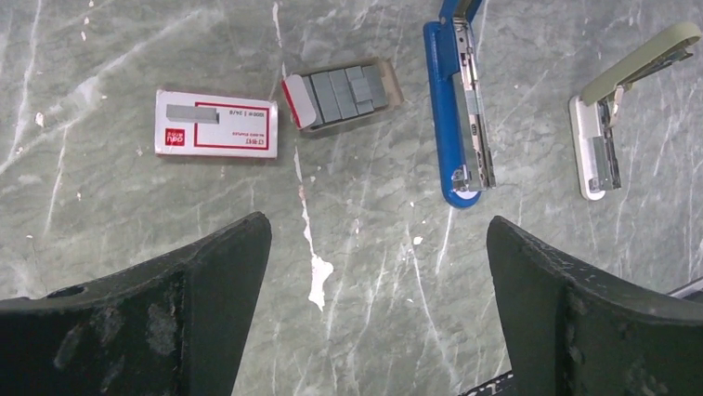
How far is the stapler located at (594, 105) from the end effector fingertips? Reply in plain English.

Measured from the fingertips, the stapler located at (594, 105) is 316 millimeters away.

